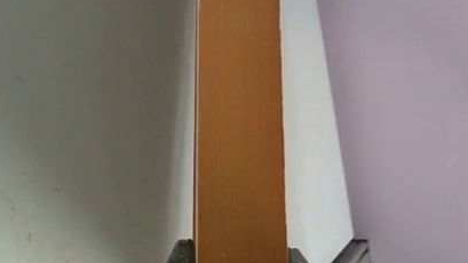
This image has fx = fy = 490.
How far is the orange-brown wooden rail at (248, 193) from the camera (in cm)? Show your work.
Actual span ≈ 1.9 cm
Edges: (195, 195), (284, 193)
Apparent span = √((284 − 195)² + (195 − 193)²) = 89 px
Depth = focal length × actual span / apparent span = 490 × 1.9 / 89 = 10.5 cm
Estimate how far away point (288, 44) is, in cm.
67.8
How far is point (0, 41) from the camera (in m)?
0.31
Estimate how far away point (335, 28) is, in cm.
80.5
